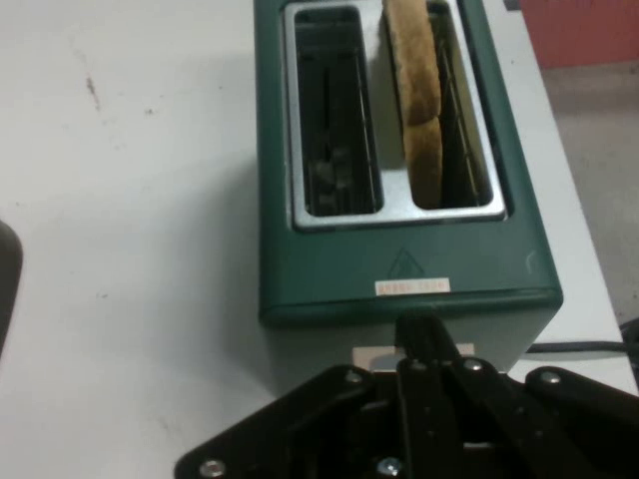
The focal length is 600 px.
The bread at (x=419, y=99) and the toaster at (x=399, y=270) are 0.08 m apart.
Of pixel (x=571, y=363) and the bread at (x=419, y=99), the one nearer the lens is the bread at (x=419, y=99).
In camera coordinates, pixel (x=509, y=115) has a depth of 0.29 m.
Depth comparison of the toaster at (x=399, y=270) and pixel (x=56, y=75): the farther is pixel (x=56, y=75).
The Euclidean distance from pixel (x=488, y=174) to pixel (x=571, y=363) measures 0.19 m.
